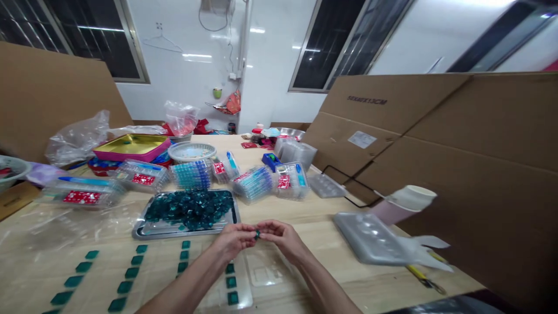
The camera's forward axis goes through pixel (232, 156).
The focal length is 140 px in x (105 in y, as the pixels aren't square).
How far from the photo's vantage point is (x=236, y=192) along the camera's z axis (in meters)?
0.54

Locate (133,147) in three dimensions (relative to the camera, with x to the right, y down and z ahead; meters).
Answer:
(-0.577, -0.070, 0.795)

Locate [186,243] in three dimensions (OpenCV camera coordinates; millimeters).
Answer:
(-123, 306, 362)

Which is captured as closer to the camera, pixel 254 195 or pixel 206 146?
pixel 254 195

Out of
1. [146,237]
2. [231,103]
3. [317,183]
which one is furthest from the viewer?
[231,103]

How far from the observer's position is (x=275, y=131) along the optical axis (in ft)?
3.07

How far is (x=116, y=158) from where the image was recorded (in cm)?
60.2

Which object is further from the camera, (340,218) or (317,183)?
(317,183)

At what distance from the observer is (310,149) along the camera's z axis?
649 mm

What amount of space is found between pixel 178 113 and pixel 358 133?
3.083 feet

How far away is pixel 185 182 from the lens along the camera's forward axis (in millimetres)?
542

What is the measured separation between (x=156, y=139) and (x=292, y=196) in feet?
2.62

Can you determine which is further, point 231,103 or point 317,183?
point 231,103

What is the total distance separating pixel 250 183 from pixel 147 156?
47.0 centimetres

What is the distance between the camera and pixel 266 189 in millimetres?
527

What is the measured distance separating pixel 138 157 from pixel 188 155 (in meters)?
0.21

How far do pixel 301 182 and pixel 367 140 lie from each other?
345 millimetres

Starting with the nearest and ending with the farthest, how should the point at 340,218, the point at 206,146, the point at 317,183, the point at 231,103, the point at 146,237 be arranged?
the point at 146,237 → the point at 340,218 → the point at 317,183 → the point at 206,146 → the point at 231,103

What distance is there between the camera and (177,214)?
0.43 m

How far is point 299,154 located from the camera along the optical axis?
0.65 meters

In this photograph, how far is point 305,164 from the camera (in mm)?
673

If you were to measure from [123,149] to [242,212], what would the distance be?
2.591ft

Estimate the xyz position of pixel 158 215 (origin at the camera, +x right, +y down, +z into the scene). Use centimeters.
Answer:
(-23.7, 25.1, 43.9)
